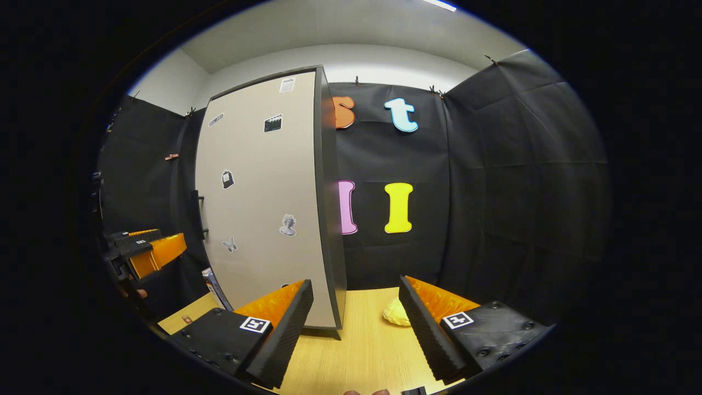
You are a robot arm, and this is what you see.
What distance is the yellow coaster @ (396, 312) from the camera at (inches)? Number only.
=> 16.3
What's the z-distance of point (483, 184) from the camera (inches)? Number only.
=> 23.4
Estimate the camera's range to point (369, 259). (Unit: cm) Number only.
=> 80.2
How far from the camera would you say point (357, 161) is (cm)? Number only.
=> 77.7
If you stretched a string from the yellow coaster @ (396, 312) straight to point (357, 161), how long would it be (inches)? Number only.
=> 27.4
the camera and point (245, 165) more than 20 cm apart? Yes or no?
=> yes
